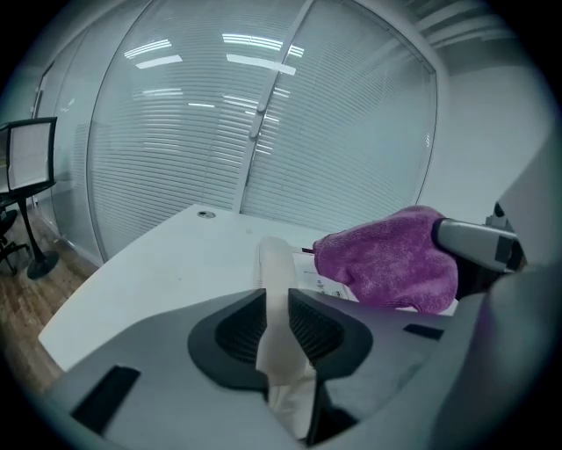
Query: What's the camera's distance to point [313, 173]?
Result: Approximately 22.2 inches.
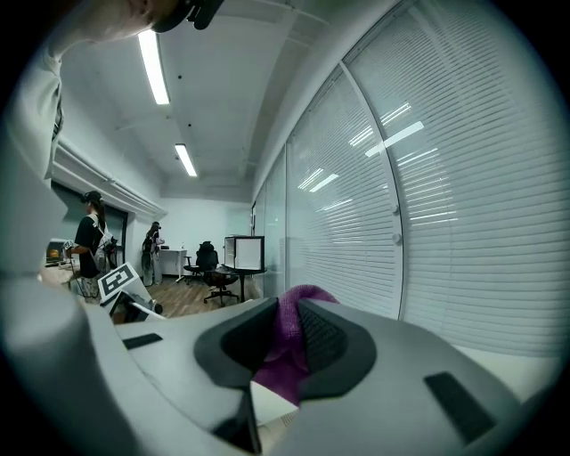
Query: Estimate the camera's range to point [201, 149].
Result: Approximately 108.7 inches.
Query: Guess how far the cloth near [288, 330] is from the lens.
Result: Approximately 3.3 inches.
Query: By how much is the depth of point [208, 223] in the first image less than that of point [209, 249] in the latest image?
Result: 89.8 inches.
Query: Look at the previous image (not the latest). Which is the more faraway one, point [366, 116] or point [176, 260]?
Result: Point [366, 116].
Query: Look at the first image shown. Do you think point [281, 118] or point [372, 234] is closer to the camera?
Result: Point [372, 234].
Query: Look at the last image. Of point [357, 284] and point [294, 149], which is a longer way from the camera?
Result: Point [294, 149].
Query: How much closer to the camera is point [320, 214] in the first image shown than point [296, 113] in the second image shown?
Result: 24.3 inches.
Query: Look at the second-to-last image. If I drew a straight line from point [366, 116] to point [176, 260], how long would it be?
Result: Approximately 35.6 inches.
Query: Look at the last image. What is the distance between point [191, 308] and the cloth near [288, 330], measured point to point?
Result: Approximately 102.6 inches.
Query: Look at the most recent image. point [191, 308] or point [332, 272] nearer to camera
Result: Point [332, 272].
